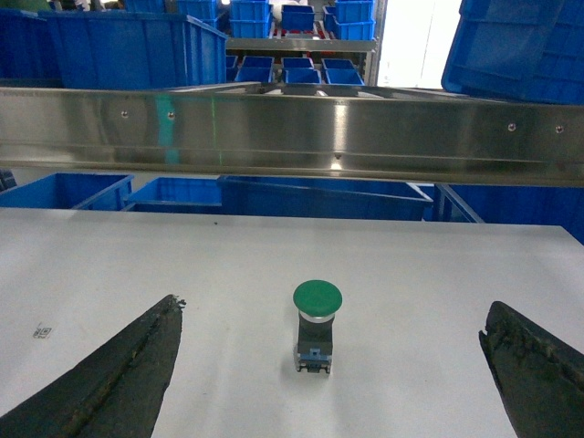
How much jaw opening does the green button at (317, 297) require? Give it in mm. 39 mm
